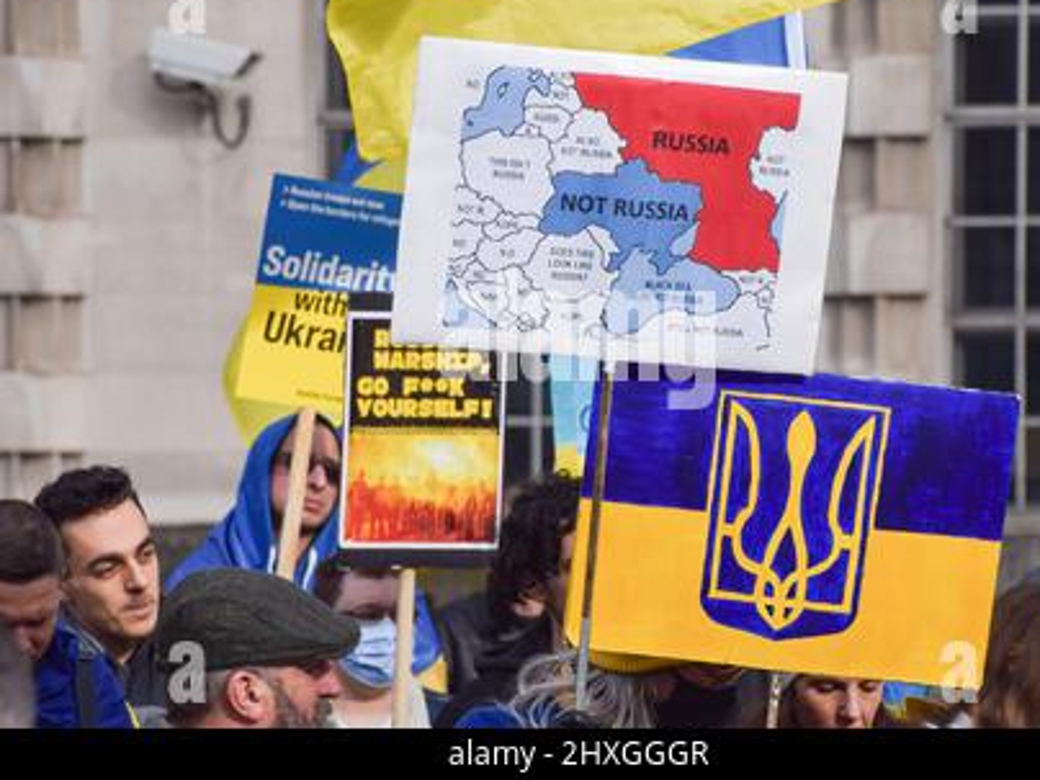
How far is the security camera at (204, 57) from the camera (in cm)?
2142.2
